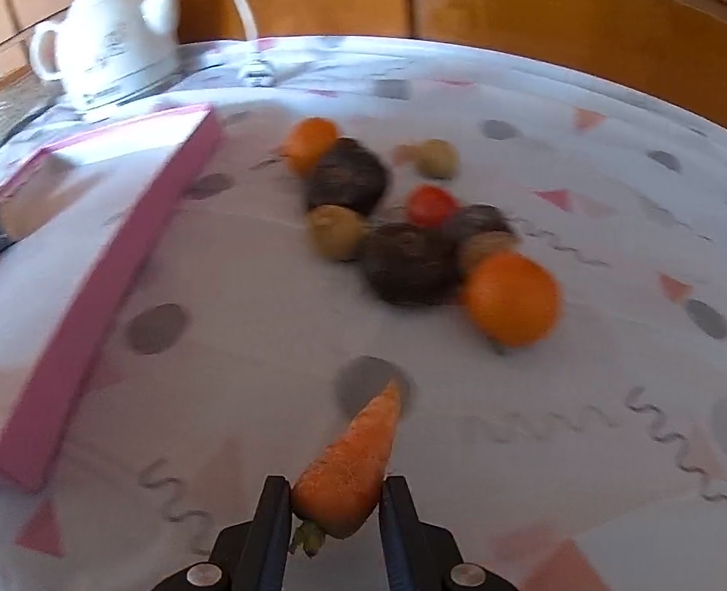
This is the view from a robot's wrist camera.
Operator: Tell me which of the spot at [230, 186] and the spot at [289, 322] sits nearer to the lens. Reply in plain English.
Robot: The spot at [289, 322].
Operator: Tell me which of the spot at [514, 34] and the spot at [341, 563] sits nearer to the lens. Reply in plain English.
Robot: The spot at [341, 563].
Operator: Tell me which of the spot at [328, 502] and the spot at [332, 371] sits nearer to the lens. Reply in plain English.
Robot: The spot at [328, 502].
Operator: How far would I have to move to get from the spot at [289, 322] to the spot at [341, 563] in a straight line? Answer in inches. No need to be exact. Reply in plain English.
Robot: approx 4 in
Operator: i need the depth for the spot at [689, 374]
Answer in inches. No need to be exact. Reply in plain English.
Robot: It's about 7 in away.
